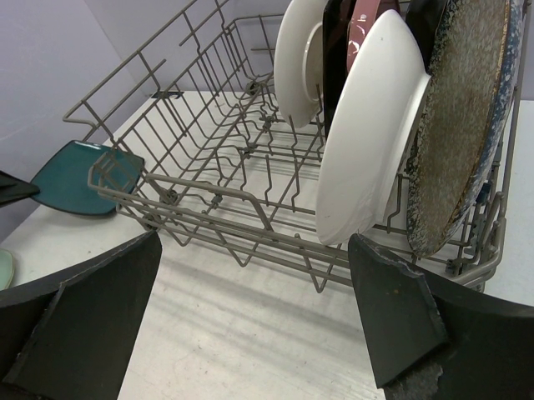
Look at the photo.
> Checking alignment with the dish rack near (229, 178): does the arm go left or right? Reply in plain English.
Pretty sure it's left.
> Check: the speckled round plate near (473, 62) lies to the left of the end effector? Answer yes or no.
No
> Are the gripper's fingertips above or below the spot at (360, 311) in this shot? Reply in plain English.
In the shot, the gripper's fingertips are above the spot at (360, 311).
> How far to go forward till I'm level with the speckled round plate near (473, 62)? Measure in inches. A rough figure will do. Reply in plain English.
Roughly 7 in.
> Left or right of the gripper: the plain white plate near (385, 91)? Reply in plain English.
It's right for the plain white plate near (385, 91).
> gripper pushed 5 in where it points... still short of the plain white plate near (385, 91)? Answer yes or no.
No
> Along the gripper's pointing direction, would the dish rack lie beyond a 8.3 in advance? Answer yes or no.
Yes
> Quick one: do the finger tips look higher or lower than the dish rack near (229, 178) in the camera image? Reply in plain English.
The finger tips are lower in the camera image.
